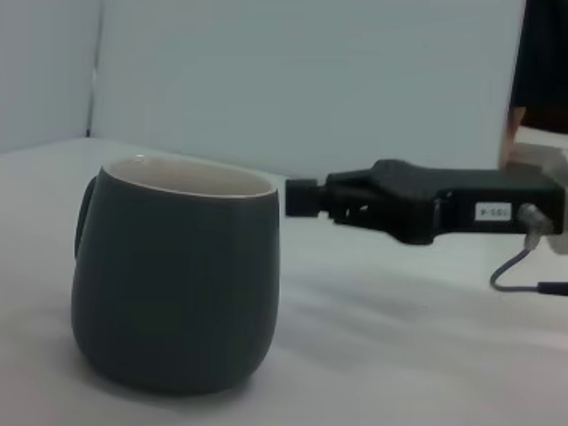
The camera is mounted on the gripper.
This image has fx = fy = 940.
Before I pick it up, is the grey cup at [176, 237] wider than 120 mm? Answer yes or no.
No
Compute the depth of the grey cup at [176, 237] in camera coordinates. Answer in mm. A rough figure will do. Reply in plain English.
From the viewpoint of this photo, the grey cup at [176, 237] is 399 mm away.
